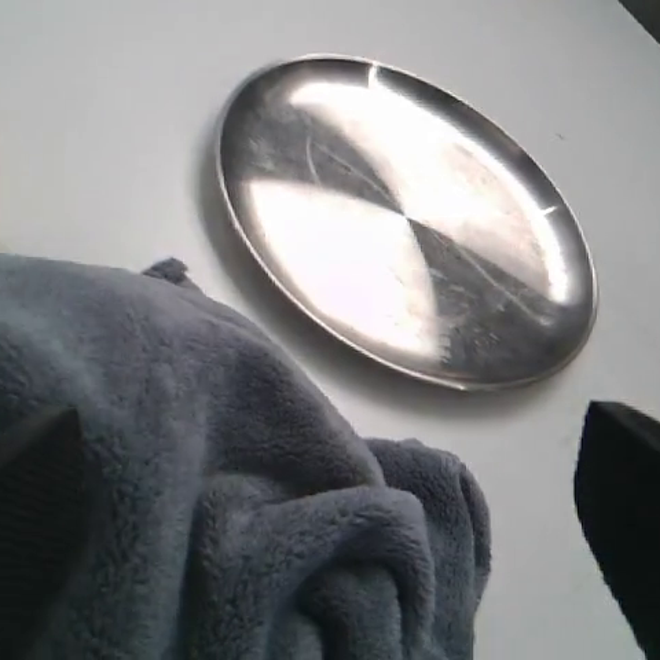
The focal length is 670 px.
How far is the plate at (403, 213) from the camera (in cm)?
40.7
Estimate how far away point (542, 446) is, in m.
0.37
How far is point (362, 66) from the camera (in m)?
0.49
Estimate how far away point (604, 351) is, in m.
0.44
